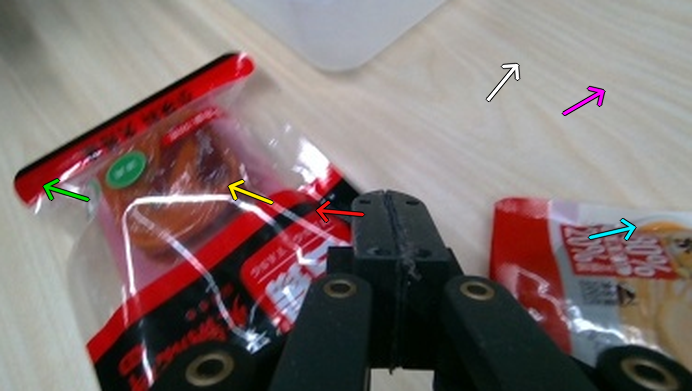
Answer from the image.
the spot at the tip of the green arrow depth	6.8 inches.
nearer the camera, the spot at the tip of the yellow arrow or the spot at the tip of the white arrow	The spot at the tip of the yellow arrow.
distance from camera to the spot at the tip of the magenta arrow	7.1 inches.
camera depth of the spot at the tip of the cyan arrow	5.7 inches.
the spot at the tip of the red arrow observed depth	5.9 inches.
